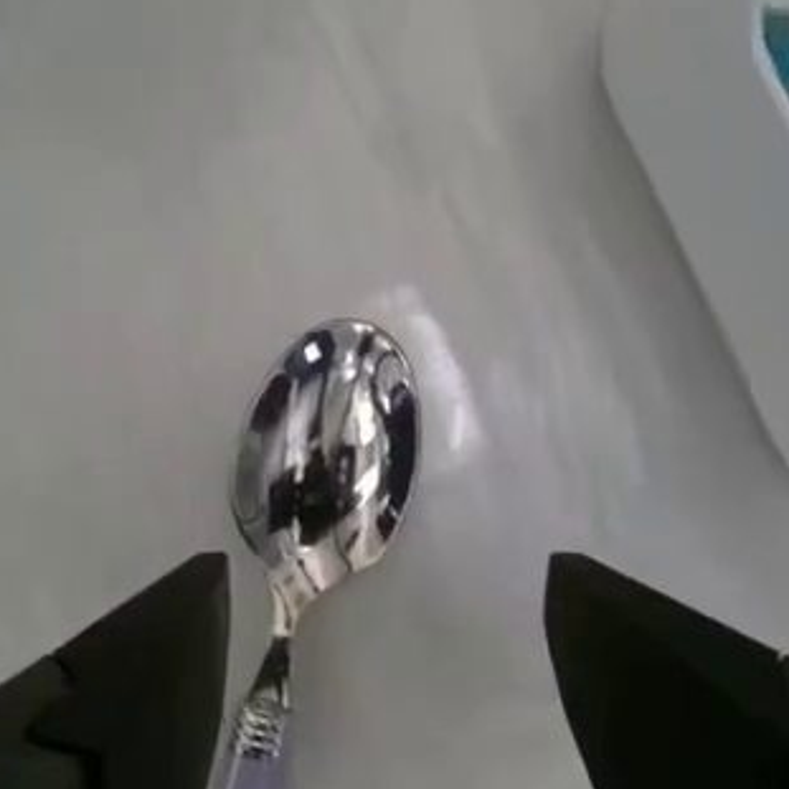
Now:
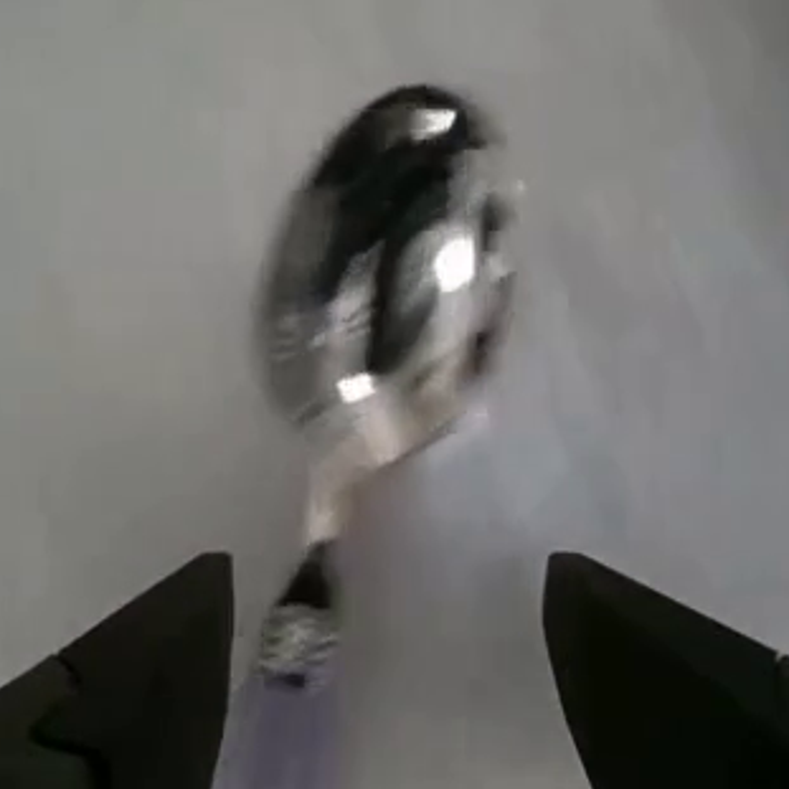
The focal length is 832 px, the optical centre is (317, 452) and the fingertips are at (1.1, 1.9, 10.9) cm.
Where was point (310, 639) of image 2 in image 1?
[273, 721]
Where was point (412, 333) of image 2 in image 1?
[343, 508]
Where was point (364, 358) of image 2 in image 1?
[309, 525]
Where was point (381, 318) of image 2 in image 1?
[322, 488]
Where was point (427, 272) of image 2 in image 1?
[355, 456]
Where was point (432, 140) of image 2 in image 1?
[362, 360]
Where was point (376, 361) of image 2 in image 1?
[317, 527]
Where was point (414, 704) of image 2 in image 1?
[360, 767]
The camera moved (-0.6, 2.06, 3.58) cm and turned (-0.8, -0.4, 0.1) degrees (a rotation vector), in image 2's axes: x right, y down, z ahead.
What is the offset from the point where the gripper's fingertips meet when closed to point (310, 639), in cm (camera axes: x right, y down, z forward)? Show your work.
Same point in image 1: (273, 721)
Lens distortion: small
Without the rotation = (273, 721) rotated by (0.8, 0.4, -0.1) degrees = (279, 708)
Parallax in y = 708 - 639 = 69 px
Pixels from centre = 708 - 452 = 256 px
Depth = (focal length * move down - pixels from centre * move ahead) / parallax = (832 * 2.06 - 256 * 3.58) / 69 = (1713.92 - 916.48) / 69 = 797.44 / 69 = 11.6 cm
Right of the camera = (x - centre x) * depth / focal length = (310 - 317) * 11.6 / 832 = -0.1 cm
Down from the camera = (y - centre y) * depth / focal length = (639 - 452) * 11.6 / 832 = 2.6 cm
From the fingertips = (right, down, depth) - fingertips = (-0.1, 2.6, 11.6) - (1.1, 1.9, 10.9) = (-1.2, 0.7, 0.7) cm
If I closed now, would that point be between the fingertips? yes
